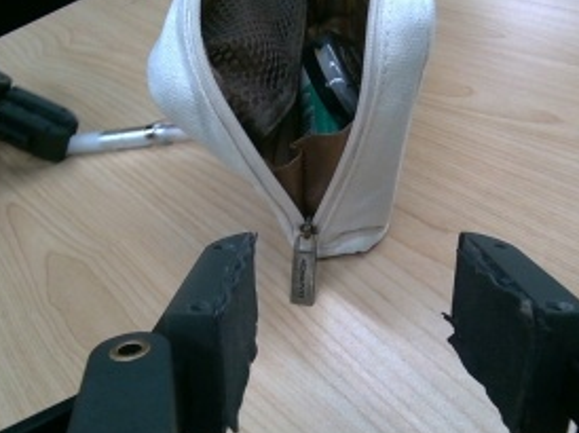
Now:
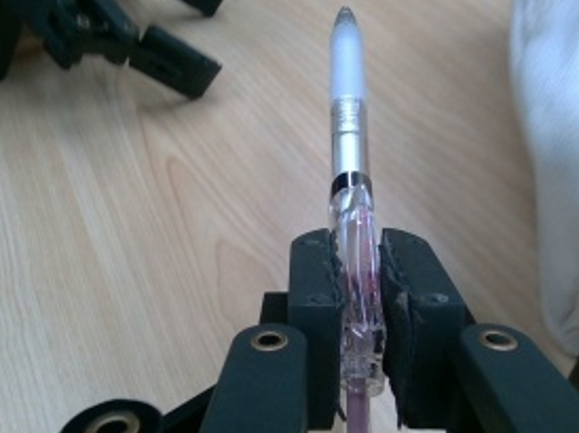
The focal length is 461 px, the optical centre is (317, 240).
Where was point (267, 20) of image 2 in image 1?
[91, 83]
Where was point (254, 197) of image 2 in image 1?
[77, 215]
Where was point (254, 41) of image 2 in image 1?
[81, 101]
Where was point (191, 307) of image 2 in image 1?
[24, 305]
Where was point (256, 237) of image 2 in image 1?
[77, 243]
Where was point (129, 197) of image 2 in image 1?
out of view
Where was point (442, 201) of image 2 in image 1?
[222, 180]
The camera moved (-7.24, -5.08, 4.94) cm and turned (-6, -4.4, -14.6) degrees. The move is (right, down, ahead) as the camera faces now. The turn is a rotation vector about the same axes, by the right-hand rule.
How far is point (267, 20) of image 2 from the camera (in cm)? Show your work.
In image 1: (91, 83)
Lens distortion: small
With the camera's turn undone = (91, 83) rotated by (6, 4.4, 14.6) degrees = (177, -16)
Parallax in x = 177 - 267 = -90 px
Pixels from centre = 177 - 317 = -140 px
Depth = (focal length * move right - pixels from centre * move ahead) / parallax = (461 * (-7.24) - (-140) * 4.94) / (-90) = (-3337.64 - (-691.6)) / (-90) = -2646.04 / (-90) = 29.4 cm
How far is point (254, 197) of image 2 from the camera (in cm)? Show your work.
In image 1: (77, 215)
Lens distortion: small
With the camera's turn undone = (77, 215) rotated by (6, 4.4, 14.6) degrees = (136, 114)
Parallax in x = 136 - 254 = -118 px
Pixels from centre = 136 - 317 = -181 px
Depth = (focal length * move right - pixels from centre * move ahead) / parallax = (461 * (-7.24) - (-181) * 4.94) / (-118) = (-3337.64 - (-894.14)) / (-118) = -2443.5 / (-118) = 20.7 cm
